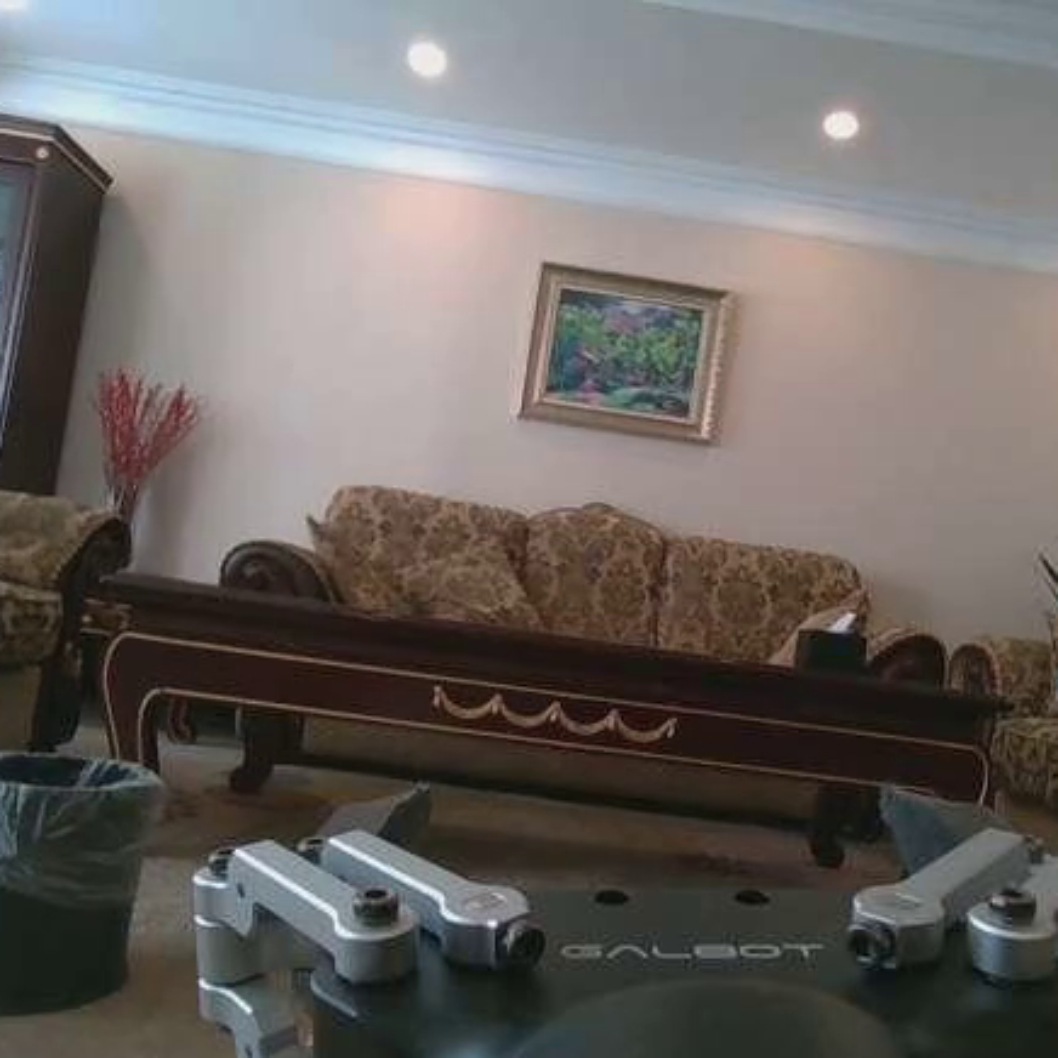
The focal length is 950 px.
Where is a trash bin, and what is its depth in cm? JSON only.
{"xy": [35, 874], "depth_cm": 107.8}
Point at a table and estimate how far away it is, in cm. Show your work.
Pixel: (549, 683)
Edges: (105, 663), (989, 791)
Apparent size = √((989 − 105)² + (791 − 663)²) = 893 px
True size ≈ 168.0 cm
Depth = focal length × true size ÷ apparent size = 950 × 168.0 ÷ 893 = 178.7 cm
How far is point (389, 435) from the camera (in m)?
3.889
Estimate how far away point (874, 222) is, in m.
4.017
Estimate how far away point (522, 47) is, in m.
3.338
